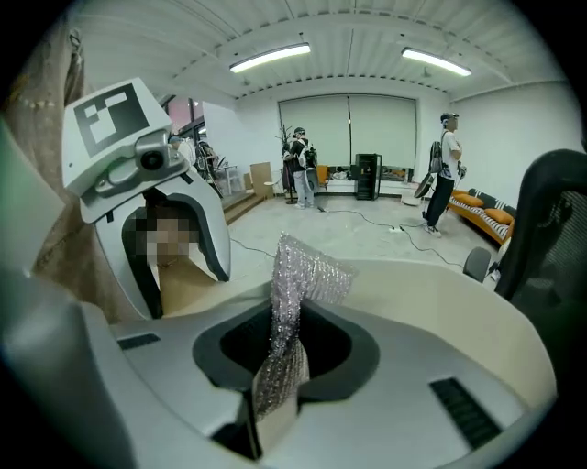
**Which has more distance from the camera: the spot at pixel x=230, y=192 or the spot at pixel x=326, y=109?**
the spot at pixel x=230, y=192

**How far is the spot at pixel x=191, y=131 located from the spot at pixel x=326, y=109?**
4.3 m

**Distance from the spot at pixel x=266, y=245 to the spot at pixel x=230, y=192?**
2.6 m

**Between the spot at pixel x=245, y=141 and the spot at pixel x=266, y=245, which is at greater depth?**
the spot at pixel x=245, y=141

